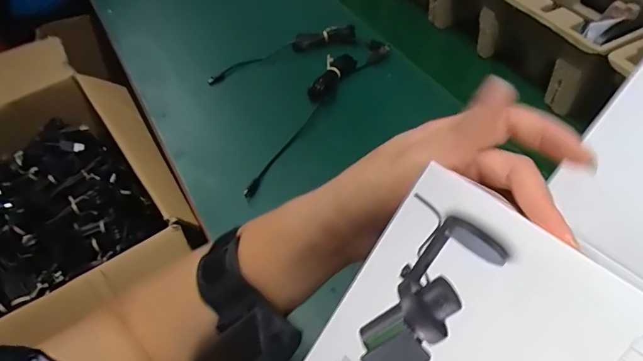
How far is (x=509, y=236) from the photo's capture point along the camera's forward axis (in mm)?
173

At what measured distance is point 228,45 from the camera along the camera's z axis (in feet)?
3.979

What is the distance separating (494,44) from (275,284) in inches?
19.32

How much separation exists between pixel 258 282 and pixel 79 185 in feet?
1.463

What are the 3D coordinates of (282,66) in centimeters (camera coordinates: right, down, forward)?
(-5.7, -16.4, 65.2)

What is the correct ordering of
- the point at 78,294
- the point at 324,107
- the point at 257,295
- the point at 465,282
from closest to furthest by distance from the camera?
the point at 465,282 → the point at 257,295 → the point at 78,294 → the point at 324,107

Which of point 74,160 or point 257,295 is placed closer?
point 257,295

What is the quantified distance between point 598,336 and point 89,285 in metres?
0.421

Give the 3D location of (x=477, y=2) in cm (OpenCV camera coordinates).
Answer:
(20.5, -23.3, 59.3)

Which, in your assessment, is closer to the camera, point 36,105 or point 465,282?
point 465,282

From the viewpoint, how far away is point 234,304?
279 mm

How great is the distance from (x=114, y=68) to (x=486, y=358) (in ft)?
2.695

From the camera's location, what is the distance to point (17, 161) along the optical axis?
2.114 feet

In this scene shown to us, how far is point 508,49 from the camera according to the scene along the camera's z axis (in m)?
0.604

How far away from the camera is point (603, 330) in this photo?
153 mm

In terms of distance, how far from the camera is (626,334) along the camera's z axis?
15.0 centimetres

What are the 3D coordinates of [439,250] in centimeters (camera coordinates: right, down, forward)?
(4.9, 2.9, 18.9)

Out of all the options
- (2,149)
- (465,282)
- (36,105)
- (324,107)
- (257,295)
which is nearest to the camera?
(465,282)

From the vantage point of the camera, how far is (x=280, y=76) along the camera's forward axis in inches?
25.47

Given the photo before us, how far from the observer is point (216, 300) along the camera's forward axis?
285mm

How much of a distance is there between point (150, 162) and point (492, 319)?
75.4 cm

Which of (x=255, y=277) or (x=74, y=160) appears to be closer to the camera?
(x=255, y=277)

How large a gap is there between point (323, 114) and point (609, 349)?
0.451 meters
